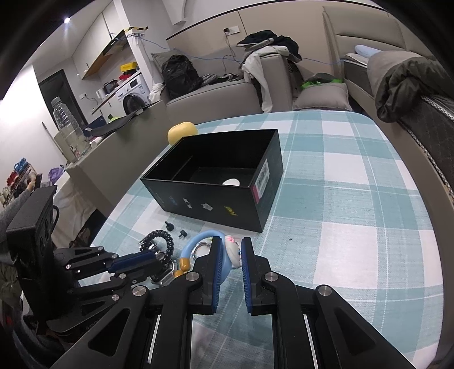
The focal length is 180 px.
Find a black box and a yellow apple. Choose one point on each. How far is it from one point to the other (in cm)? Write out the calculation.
Black box: pixel (237, 155), depth ~ 28.2 cm
Yellow apple: pixel (183, 130), depth ~ 37.1 cm
Difference across the image ~ 14.7 cm
Depth difference = 37.1 - 28.2 = 8.9 cm
Distance = sqrt(difference across the image**2 + depth difference**2) = sqrt(14.7**2 + 8.9**2) = 17.2 cm
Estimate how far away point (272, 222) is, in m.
0.205
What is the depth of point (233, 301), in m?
0.150
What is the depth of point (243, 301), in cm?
14.8
